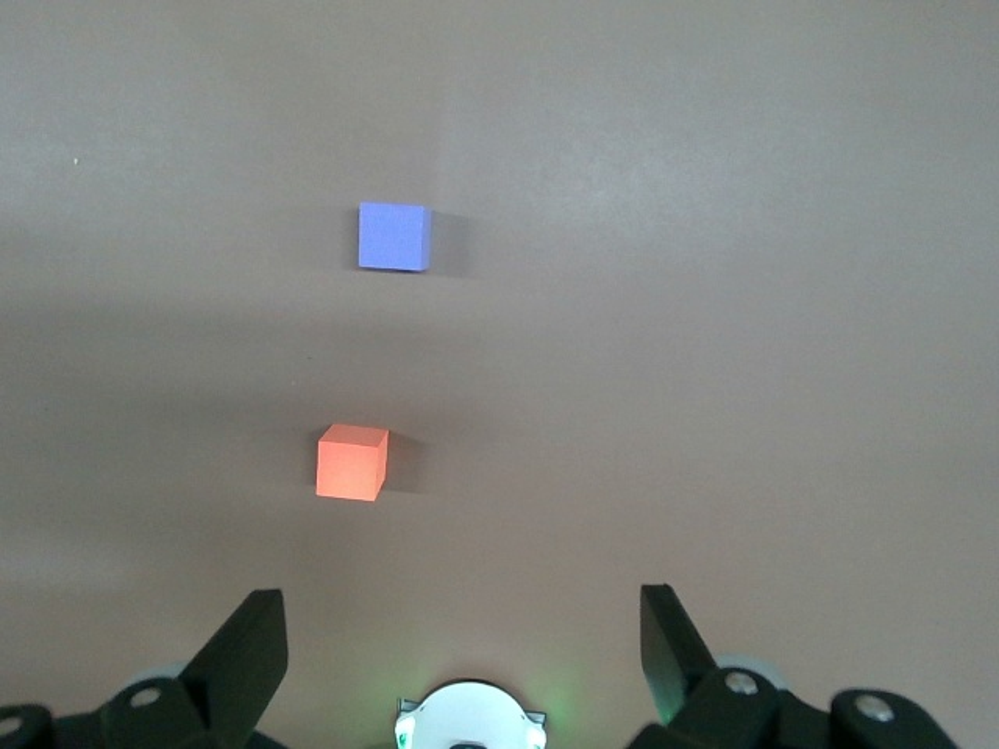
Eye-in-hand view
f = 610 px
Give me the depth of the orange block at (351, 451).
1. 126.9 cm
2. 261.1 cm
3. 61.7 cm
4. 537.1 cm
3.
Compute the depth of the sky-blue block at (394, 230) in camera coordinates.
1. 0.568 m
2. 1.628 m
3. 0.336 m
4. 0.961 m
1.
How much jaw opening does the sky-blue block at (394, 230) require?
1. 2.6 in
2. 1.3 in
1.
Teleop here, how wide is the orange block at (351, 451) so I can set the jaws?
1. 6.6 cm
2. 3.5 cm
1.
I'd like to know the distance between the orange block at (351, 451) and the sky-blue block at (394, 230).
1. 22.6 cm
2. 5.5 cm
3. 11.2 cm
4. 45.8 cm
1.
